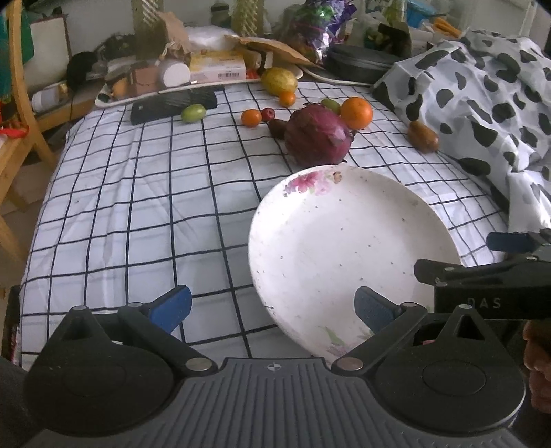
<question>How far into the scene is the spot at (413, 425), counting from the camera, in millimetres? Tell me briefly.</question>
<answer>35 millimeters or so.</answer>
<question>The spot at (456, 117): less than 260 millimeters from camera?</question>
<answer>no</answer>
<question>Say the depth of the spot at (136, 110). Report lengths in millimetres. Tell me briefly.</question>
<answer>346 millimeters or so.</answer>
<question>The spot at (404, 193) or the spot at (113, 84), which one's closer? Tell me briefly.</question>
<answer>The spot at (404, 193).</answer>
<question>What's the as-the-crow-flies distance from the spot at (136, 110) to the spot at (143, 104), in millimetres? Tell me briefly.</question>
<answer>My estimate is 22 millimeters.</answer>
<question>Report the point-to-point distance between the spot at (182, 138) and the spot at (113, 84). Report lengths in millimetres. Tell me briefly.</question>
<answer>Roughly 243 millimeters.</answer>
<question>What depth would a depth sensor at the camera report for the spot at (182, 138), in millimetres? Tell me briefly.</question>
<answer>It's about 324 millimeters away.</answer>
